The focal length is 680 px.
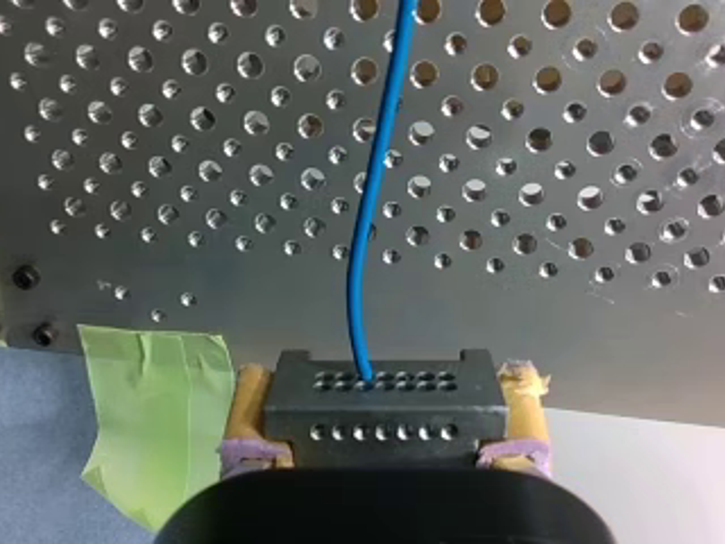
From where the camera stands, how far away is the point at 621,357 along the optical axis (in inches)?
10.54

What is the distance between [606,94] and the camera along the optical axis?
0.220 meters

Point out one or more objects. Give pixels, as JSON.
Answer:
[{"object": "black connector block", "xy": [384, 393]}, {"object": "blue cable", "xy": [372, 205]}]

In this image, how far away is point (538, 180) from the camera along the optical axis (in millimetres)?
238

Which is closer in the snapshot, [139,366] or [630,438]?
[630,438]

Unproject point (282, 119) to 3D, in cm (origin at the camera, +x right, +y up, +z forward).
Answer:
(-2.9, 5.4, 24.5)

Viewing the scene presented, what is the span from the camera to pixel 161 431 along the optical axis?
327 mm

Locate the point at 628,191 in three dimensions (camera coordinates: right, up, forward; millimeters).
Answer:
(92, 28, 234)

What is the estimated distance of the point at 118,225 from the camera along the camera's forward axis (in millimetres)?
280

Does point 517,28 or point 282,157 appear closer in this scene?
point 517,28

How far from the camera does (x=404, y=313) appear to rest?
10.93 inches

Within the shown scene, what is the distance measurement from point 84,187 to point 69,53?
5.2cm

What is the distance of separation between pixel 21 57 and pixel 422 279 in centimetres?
16.7

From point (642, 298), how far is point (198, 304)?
18.0 cm

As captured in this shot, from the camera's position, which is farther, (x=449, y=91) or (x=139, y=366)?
(x=139, y=366)

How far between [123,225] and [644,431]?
233 mm

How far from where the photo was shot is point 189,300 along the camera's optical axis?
296 mm

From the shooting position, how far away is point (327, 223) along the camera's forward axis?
0.860 feet
